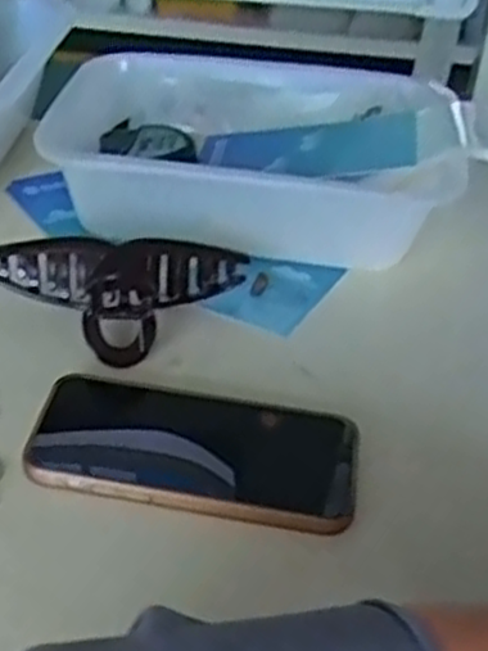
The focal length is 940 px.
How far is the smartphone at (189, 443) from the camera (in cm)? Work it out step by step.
Opposite edges: (34, 428), (355, 479)
Physical size parallel to the image plane ≈ 15.1 cm
Apparent size = √((355 − 34)² + (479 − 428)²) = 325 px
Distance from the camera = focal length × physical size ÷ apparent size = 940 × 15.1 ÷ 325 = 43.7 cm
